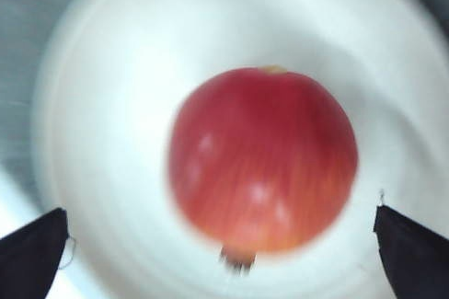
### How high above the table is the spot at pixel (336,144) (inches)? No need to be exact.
2

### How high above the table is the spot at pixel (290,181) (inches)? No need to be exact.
3

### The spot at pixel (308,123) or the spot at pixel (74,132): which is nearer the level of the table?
spot at pixel (74,132)

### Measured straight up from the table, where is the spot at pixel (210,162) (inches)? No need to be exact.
3

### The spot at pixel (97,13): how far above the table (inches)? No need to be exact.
1

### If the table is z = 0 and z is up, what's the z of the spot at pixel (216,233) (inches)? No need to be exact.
3

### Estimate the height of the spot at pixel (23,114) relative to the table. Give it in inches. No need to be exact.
0

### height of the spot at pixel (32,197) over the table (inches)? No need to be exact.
0

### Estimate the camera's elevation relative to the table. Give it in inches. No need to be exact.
8

